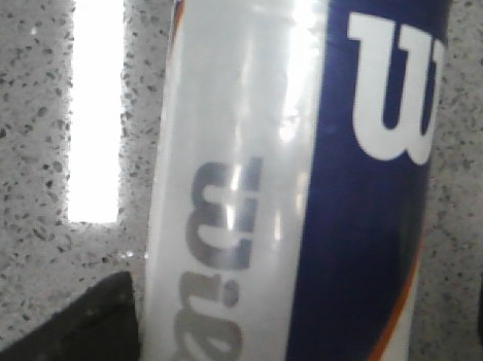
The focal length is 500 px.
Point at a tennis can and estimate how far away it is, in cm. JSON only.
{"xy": [308, 36], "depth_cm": 8.4}
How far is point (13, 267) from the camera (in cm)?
15.6
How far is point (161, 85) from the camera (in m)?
0.160
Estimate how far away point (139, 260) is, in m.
0.162
